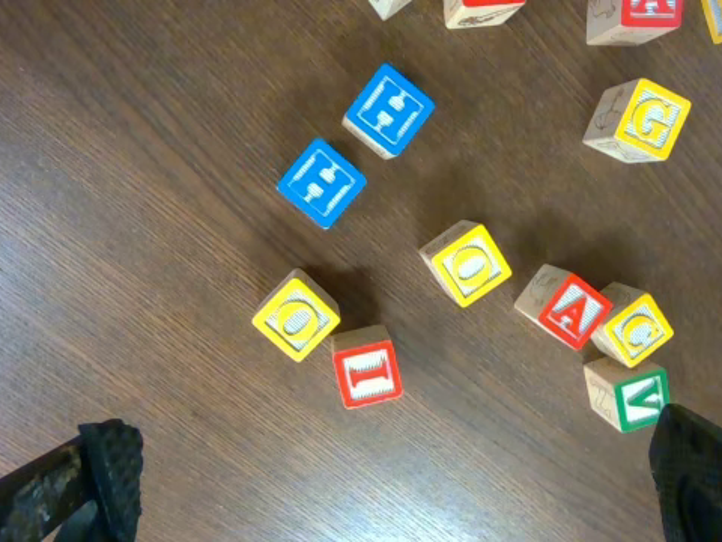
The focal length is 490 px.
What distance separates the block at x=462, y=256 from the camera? Estimated at 9.2 inches.
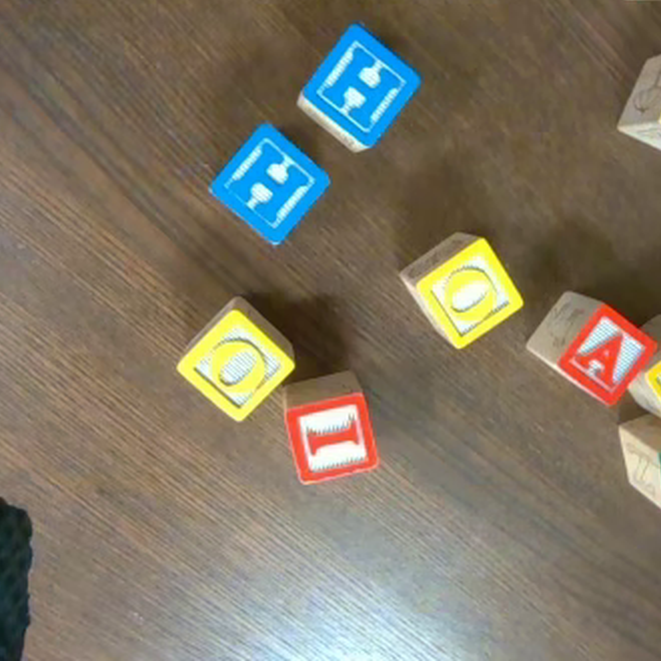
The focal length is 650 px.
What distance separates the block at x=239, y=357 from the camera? Estimated at 9.0 inches.
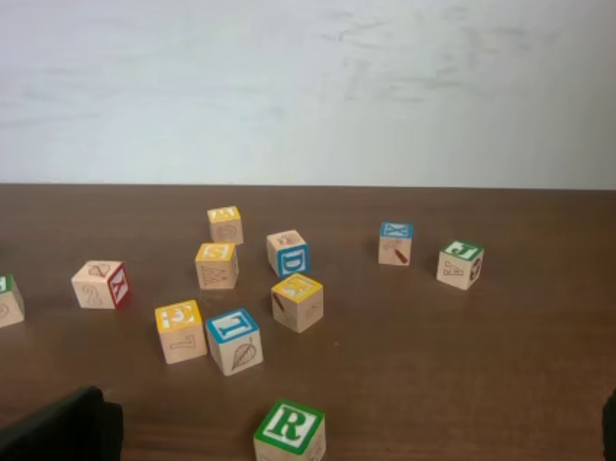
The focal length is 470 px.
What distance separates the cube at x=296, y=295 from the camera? Estimated at 14.3 inches.
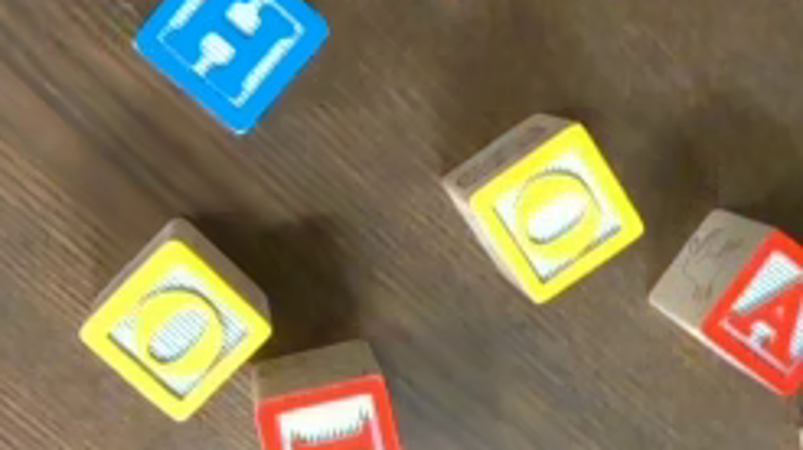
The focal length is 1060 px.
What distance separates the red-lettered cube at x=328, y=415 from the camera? Estimated at 9.3 inches.
